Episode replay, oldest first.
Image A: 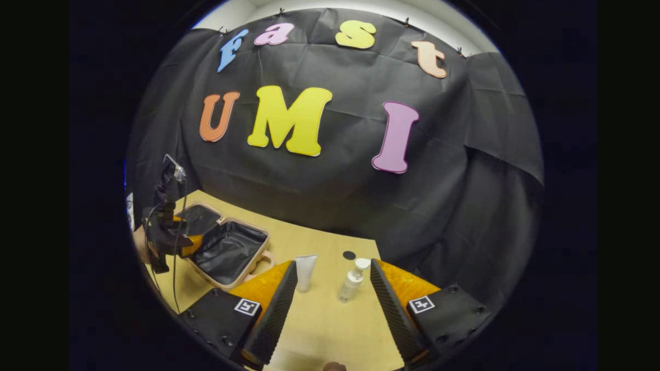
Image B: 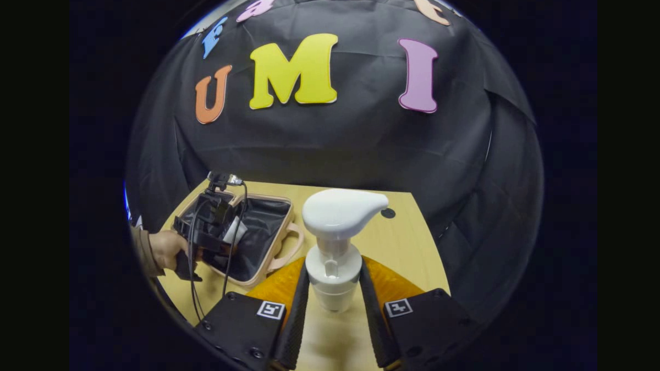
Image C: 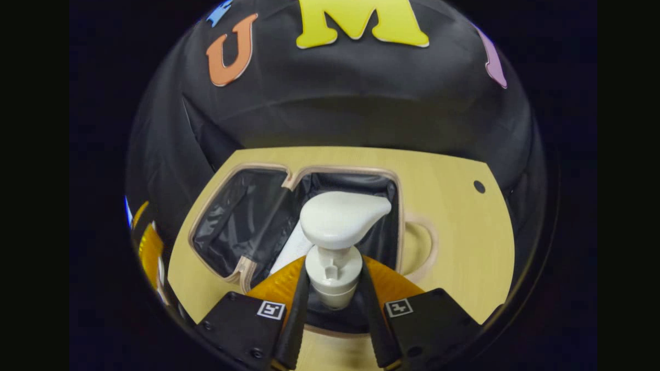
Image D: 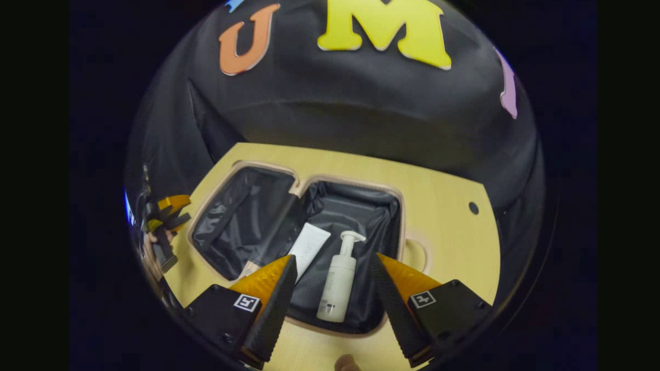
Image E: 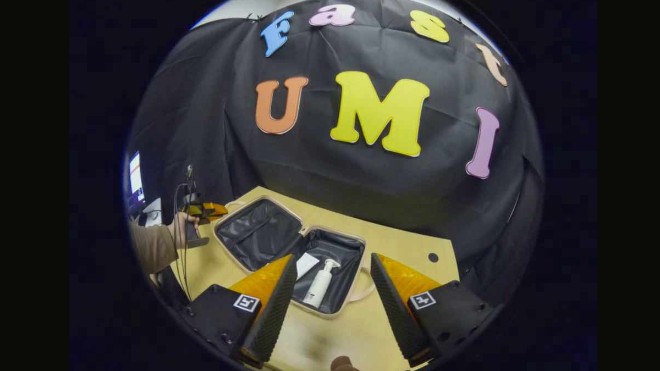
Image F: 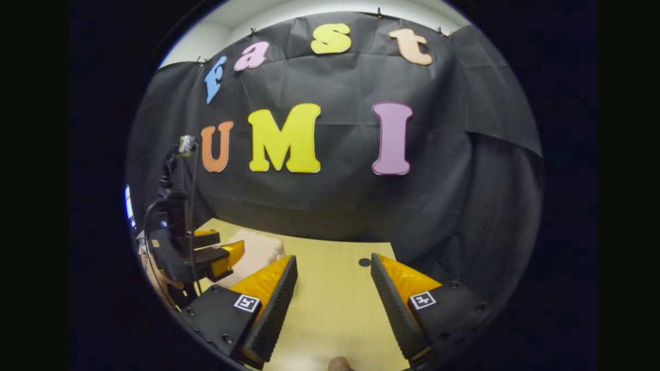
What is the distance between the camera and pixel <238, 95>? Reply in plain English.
That's 29.7 inches.
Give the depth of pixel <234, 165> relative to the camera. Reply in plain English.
About 33.3 inches.
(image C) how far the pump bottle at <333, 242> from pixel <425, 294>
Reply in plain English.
They're about 2.4 inches apart.
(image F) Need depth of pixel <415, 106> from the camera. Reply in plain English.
Maybe 25.0 inches.
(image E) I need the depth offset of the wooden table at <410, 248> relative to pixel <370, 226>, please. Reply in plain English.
Around -5.0 inches, I think.
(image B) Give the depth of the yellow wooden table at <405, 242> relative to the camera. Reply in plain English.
Close to 19.3 inches.
